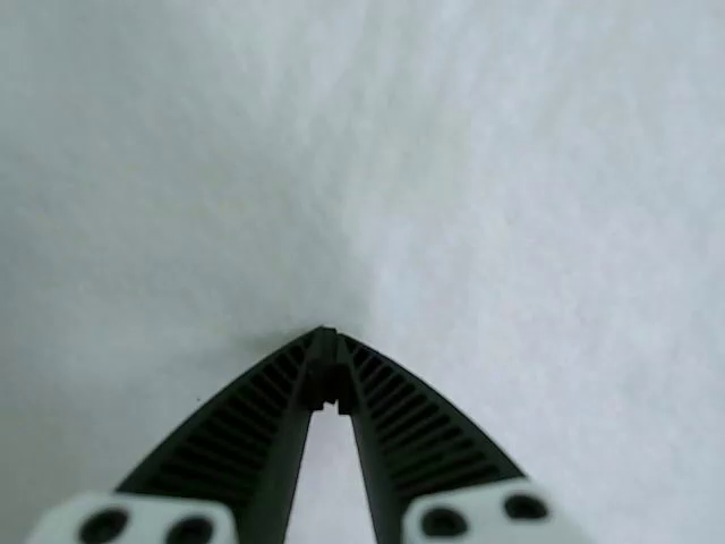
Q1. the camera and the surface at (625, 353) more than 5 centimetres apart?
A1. yes

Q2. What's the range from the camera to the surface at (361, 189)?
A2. 12.3 centimetres

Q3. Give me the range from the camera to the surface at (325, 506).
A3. 14.1 centimetres

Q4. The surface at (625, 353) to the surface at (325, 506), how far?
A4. 8.9 centimetres

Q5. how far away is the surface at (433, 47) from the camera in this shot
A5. 11.5 centimetres

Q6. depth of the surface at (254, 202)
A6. 12.4 centimetres

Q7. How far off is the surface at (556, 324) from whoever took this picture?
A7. 12.7 centimetres

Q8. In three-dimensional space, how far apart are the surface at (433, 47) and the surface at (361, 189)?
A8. 3.5 centimetres

